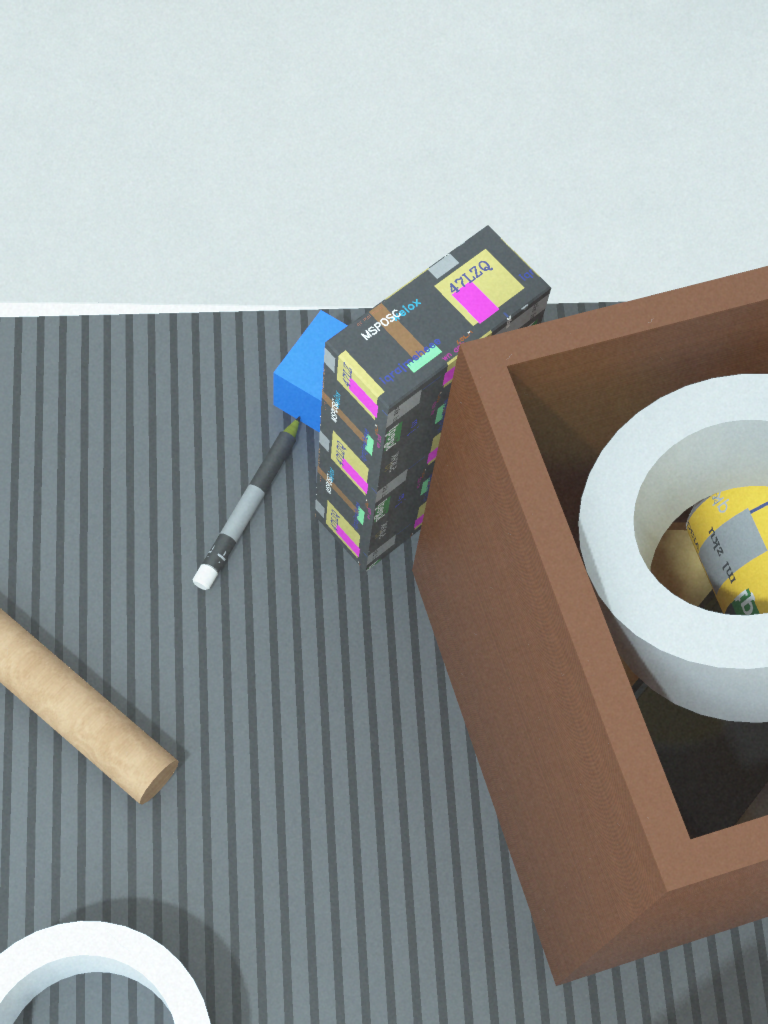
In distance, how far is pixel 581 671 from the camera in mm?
542

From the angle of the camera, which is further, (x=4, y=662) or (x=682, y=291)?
(x=4, y=662)

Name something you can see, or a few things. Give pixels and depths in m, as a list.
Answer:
- pen (246,507): 0.784 m

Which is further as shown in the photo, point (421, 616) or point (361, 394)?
point (421, 616)

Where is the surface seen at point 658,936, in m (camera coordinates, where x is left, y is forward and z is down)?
(-0.107, 0.648, 0.166)

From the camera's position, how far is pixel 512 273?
0.65 metres

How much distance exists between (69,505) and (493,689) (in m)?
0.23

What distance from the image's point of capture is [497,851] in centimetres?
73.6

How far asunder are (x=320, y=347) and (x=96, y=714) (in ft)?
0.67

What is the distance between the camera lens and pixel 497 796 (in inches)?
28.74

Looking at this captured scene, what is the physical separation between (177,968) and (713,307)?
33.1 cm

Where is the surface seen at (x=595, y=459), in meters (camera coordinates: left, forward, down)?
(-0.088, 0.692, -0.022)

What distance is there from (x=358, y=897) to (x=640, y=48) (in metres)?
1.42

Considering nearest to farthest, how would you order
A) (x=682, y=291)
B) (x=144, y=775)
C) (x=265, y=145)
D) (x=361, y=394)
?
(x=682, y=291) → (x=361, y=394) → (x=144, y=775) → (x=265, y=145)

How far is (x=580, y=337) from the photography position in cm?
58.9

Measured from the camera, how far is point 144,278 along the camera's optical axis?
69.31 inches

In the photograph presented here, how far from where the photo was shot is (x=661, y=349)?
2.004 ft

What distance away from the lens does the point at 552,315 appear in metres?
0.85
